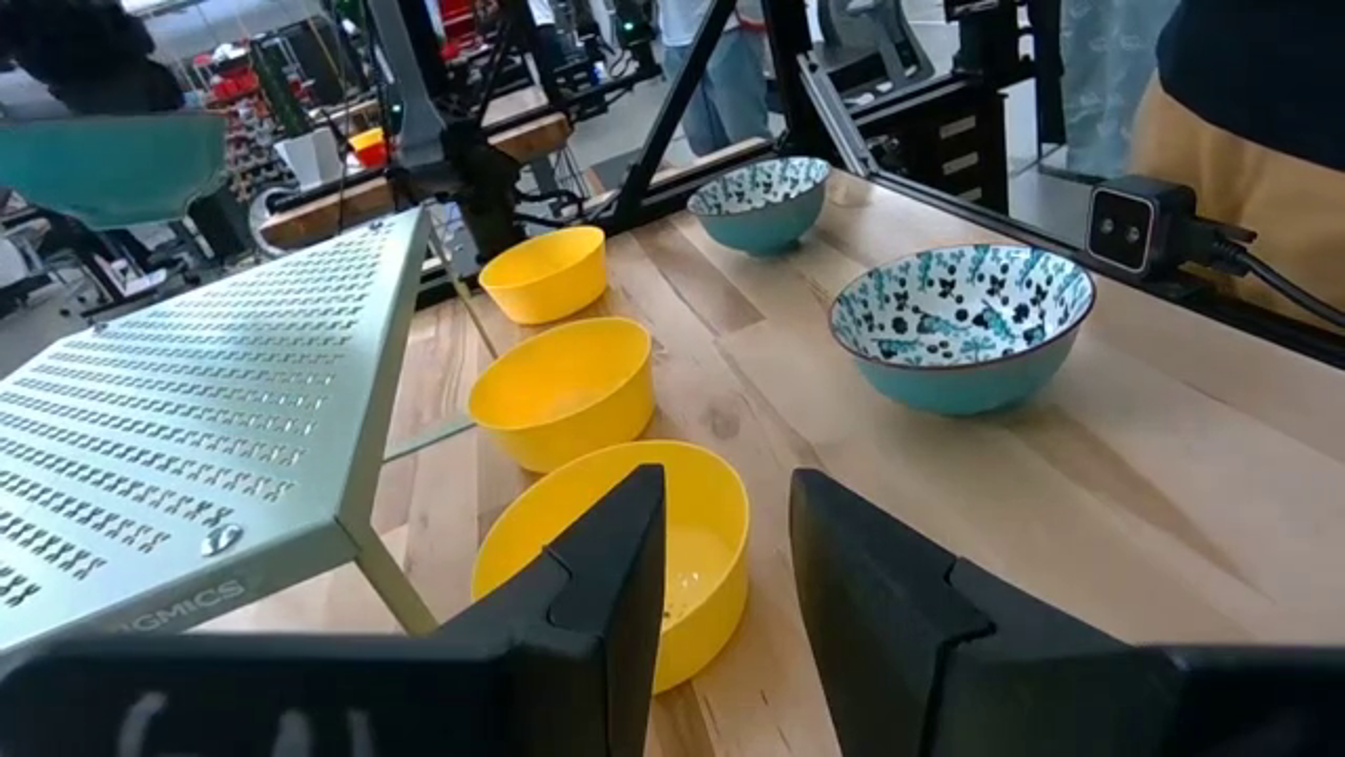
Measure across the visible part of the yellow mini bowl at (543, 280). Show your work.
Physical size ≈ 10.3 cm
Edges: (493, 295), (605, 258)
Size in pixels = √((605 − 493)² + (295 − 258)²) = 118 px
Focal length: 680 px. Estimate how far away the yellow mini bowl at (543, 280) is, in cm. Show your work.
Distance = focal length × physical size ÷ size in pixels = 680 × 10.3 ÷ 118 = 59.4 cm
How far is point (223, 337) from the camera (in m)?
0.312
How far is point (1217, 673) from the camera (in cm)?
3.5
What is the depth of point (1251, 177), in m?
0.354
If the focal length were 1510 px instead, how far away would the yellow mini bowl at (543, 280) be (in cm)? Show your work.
Distance = focal length × physical size ÷ size in pixels = 1510 × 10.3 ÷ 118 = 131.8 cm
